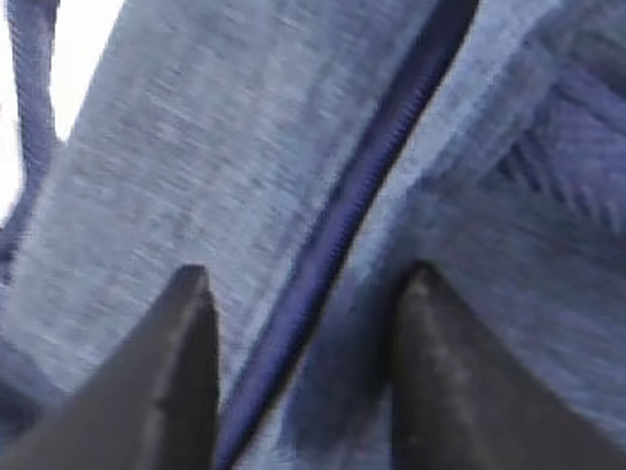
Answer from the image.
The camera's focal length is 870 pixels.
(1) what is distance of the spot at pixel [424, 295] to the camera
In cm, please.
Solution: 10.6
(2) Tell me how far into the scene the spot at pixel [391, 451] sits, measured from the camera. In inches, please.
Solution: 4.6
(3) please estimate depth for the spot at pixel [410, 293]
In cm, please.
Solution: 10.7
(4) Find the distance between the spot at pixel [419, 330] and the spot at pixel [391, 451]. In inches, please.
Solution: 1.0
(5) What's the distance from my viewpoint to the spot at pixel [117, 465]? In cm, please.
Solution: 7.5
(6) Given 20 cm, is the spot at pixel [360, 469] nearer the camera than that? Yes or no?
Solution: yes
